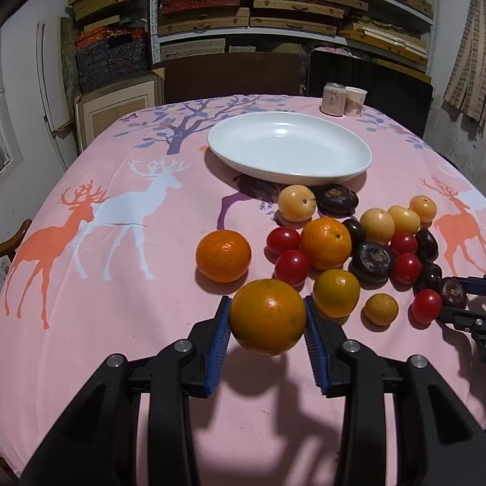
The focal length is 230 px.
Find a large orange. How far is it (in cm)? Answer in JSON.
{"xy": [268, 316], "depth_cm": 9.6}
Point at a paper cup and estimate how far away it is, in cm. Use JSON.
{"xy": [355, 95], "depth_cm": 50.3}
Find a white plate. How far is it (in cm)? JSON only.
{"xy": [283, 147], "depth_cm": 35.7}
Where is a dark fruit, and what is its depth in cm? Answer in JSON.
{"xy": [372, 264], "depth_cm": 19.3}
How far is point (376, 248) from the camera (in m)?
0.203
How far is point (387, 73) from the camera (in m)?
1.028
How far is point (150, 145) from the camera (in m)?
0.372
